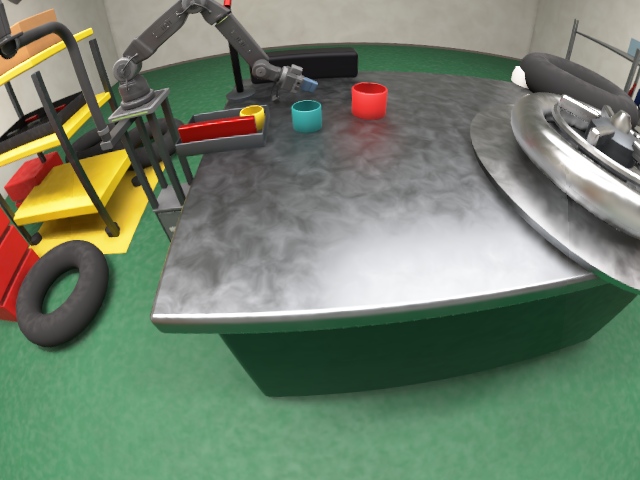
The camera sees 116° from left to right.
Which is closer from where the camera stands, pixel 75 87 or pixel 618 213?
pixel 618 213

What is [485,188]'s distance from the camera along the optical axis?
0.695 m

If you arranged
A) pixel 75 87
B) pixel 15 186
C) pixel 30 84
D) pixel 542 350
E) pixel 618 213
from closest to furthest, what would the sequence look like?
pixel 618 213
pixel 542 350
pixel 15 186
pixel 30 84
pixel 75 87

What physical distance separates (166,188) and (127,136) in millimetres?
373

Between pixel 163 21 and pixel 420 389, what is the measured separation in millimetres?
1601

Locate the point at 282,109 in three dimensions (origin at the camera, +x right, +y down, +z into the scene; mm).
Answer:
(-127, -443, 1008)

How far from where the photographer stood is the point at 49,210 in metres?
1.540

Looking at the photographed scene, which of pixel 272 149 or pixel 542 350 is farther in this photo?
pixel 542 350

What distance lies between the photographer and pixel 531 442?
35.28 inches

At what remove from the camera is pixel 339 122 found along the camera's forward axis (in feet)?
3.029

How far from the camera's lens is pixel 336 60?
1134 millimetres

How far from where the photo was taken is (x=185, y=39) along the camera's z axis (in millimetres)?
4407

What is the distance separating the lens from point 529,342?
93.7 cm

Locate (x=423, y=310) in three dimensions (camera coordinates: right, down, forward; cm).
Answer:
(17.5, 11.9, 50.6)

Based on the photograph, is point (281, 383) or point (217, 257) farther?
point (281, 383)

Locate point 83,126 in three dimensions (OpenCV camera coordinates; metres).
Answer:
(-3.141, -1.507, 3.196)

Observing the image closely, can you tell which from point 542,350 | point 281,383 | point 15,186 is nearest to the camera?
point 281,383

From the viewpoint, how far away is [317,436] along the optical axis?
3.353 ft

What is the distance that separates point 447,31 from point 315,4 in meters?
2.399

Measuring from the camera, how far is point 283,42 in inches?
184.32

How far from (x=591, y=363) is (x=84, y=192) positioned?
304.0 centimetres

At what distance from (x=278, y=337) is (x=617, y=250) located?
83.0 cm

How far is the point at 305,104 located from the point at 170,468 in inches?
55.17
